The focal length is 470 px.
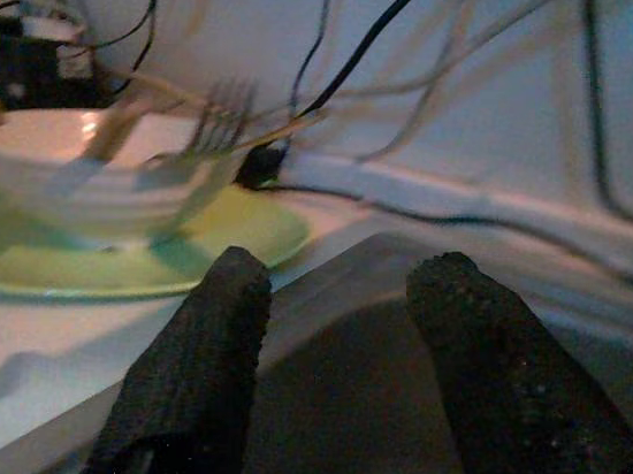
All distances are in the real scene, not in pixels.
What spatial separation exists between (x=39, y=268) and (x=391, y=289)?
0.20 metres

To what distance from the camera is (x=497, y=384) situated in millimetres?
68

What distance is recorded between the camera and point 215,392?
0.210 ft

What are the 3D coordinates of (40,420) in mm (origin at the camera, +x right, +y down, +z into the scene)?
(-96, 64, 160)

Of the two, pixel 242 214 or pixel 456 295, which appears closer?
pixel 456 295

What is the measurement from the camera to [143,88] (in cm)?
53.7

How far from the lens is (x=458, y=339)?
0.262ft

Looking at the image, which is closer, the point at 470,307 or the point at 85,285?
the point at 470,307

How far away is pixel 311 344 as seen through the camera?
231 mm

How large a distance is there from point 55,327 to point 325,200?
0.25 metres

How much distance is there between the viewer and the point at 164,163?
0.22m

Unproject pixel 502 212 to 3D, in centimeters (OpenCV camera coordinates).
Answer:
(14.5, -1.9, 36.2)

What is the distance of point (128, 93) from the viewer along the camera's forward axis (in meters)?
0.55

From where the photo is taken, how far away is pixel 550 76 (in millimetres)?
317

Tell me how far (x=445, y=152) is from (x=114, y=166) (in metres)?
0.26

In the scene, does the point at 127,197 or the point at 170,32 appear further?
the point at 170,32

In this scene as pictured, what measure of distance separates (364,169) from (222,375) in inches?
14.21

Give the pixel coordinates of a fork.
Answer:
(218, 127)
